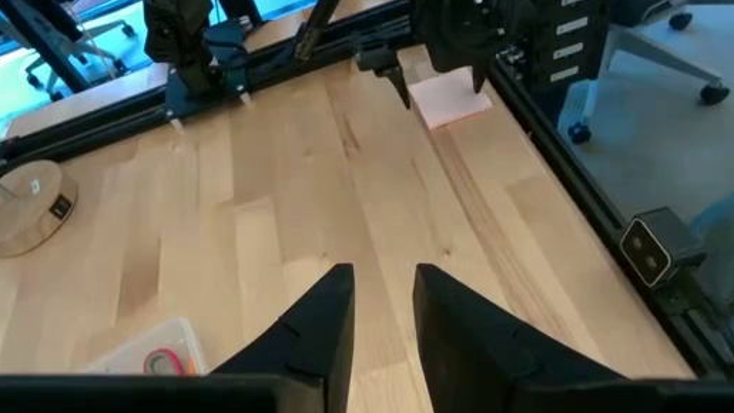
Prompt: Please verify whether the lens is less than 76 centimeters from the point at column 525, row 157.
Response: Yes.

Prompt: Please verify whether the lens is less than 30 centimeters from the point at column 10, row 144.
Response: No.

Prompt: Please verify whether the lens is less than 20 centimeters from the point at column 731, row 372.
Response: No.

Prompt: Please verify whether the lens is less than 27 centimeters from the point at column 536, row 228.
Response: No.

Prompt: Please verify whether the lens is less than 67 centimeters from the point at column 577, row 128.
Response: No.

Prompt: Please verify whether the lens is less than 100 centimeters from the point at column 104, row 32.
Response: No.

Prompt: Please tell me the depth of the point at column 673, row 106 as seen from the camera. Use centimetres.
Response: 151.4 centimeters.

